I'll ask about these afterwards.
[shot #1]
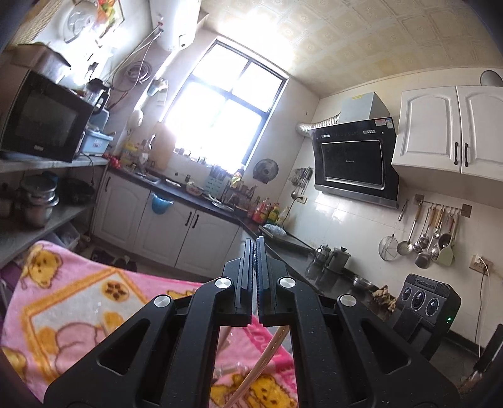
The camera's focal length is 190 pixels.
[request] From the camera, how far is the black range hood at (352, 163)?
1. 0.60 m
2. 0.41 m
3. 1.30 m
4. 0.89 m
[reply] 3.
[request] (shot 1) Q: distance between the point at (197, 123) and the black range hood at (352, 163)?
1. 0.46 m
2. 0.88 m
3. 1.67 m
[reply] 3.
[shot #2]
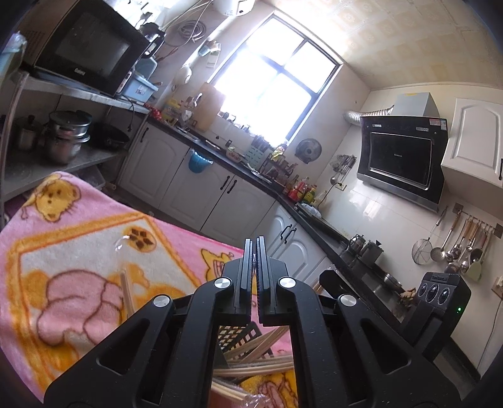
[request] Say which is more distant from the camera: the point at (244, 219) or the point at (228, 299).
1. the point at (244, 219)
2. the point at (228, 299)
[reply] 1.
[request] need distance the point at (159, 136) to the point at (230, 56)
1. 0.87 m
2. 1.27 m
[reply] 2.
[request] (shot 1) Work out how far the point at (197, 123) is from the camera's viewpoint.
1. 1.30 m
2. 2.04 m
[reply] 2.
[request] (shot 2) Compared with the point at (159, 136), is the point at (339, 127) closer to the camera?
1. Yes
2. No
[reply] 2.
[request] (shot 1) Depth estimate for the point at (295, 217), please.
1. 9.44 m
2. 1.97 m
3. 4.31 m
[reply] 2.
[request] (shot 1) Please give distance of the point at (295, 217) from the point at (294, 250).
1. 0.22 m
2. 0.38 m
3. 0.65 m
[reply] 3.
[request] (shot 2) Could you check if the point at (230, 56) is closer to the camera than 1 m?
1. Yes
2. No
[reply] 2.
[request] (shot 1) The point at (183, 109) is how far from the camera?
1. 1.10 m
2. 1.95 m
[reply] 2.
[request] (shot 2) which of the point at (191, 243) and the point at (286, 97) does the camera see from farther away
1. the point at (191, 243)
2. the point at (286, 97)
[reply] 2.
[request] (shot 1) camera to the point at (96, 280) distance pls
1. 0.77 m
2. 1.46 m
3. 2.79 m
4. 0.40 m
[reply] 4.
